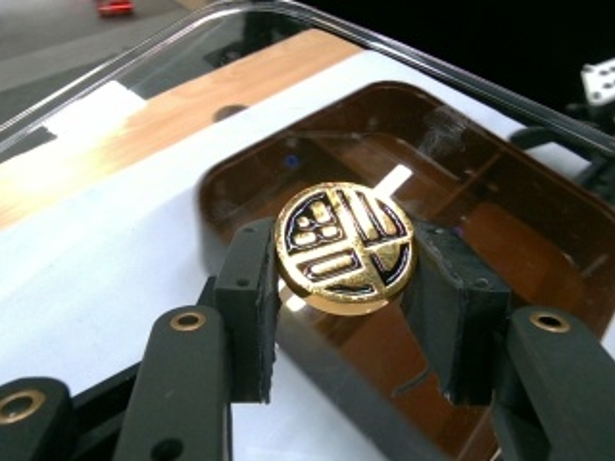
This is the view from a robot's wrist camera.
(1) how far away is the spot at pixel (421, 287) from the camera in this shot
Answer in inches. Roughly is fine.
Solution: approximately 4 inches
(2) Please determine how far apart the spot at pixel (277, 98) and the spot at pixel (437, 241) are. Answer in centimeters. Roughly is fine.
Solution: approximately 39 centimeters
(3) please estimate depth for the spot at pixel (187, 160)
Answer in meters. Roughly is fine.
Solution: approximately 0.38 meters
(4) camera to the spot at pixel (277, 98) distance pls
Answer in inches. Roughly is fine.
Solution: approximately 18 inches
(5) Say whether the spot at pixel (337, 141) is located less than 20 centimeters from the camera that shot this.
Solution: no
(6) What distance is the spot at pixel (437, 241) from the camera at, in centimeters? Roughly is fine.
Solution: approximately 9 centimeters
